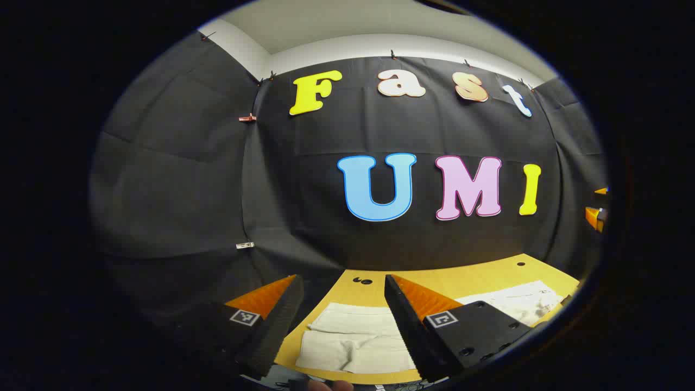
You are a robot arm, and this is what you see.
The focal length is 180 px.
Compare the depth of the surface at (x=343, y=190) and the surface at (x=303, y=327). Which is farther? the surface at (x=343, y=190)
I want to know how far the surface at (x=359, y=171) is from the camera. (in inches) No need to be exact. 29 in
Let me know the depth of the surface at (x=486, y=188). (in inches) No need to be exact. 24 in
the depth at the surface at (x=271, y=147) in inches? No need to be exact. 31 in
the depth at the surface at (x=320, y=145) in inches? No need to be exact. 29 in
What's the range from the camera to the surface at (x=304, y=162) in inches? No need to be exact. 30 in
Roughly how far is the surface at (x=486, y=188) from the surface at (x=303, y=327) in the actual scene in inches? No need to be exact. 38 in
